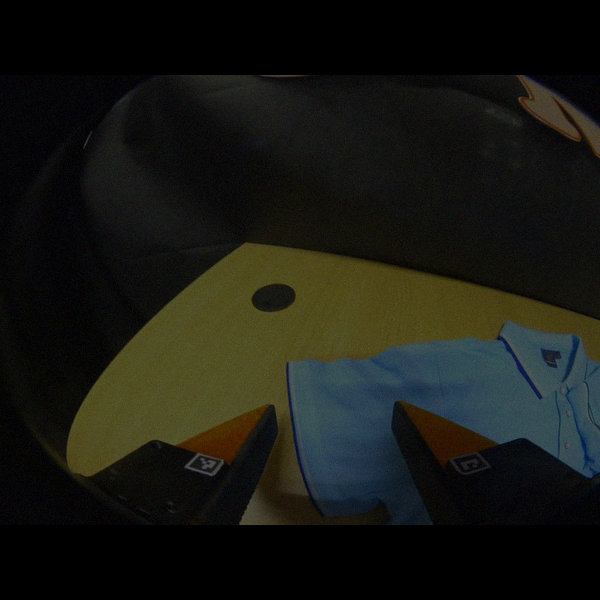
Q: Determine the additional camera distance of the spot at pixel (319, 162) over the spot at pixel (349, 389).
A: 2.6 in
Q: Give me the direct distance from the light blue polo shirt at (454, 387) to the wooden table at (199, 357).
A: 9.4 in
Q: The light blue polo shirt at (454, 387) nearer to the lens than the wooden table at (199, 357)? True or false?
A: True
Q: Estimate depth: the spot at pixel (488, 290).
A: 10.0 in
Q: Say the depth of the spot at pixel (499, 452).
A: 1.9 in
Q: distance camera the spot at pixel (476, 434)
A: 2.9 in
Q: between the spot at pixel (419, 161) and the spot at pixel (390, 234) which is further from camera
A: The spot at pixel (390, 234)
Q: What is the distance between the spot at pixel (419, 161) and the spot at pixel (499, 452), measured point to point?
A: 11.5 in
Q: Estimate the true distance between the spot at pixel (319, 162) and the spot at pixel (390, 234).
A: 5.6 in
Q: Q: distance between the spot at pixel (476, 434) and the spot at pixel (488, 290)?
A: 10.7 in
